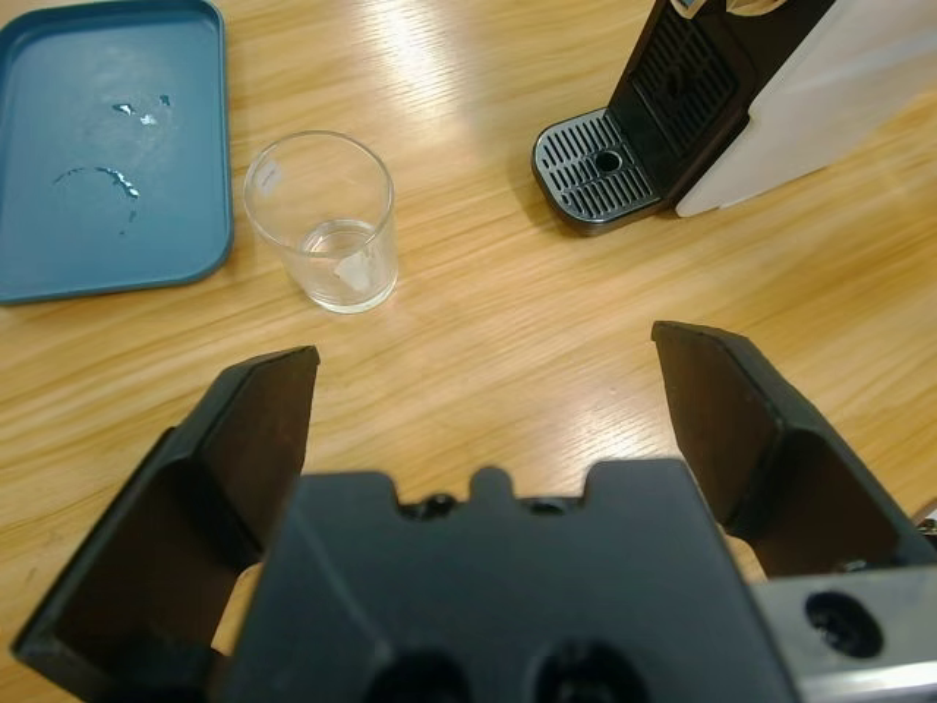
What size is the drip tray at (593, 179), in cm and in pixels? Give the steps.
Real size: about 8.5 cm
Opposite edges: (561, 123), (619, 223)
Size in the image = sqrt((619 - 561)^2 + (223 - 123)^2) = 116 px
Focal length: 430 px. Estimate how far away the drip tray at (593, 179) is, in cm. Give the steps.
Distance from the camera = focal length * real size / size in the image = 430 * 8.5 / 116 = 31.5 cm
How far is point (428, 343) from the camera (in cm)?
29.2
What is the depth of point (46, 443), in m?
0.249
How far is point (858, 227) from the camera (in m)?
0.361
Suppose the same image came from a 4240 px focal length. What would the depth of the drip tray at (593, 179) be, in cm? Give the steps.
Distance from the camera = focal length * real size / size in the image = 4240 * 8.5 / 116 = 310.7 cm
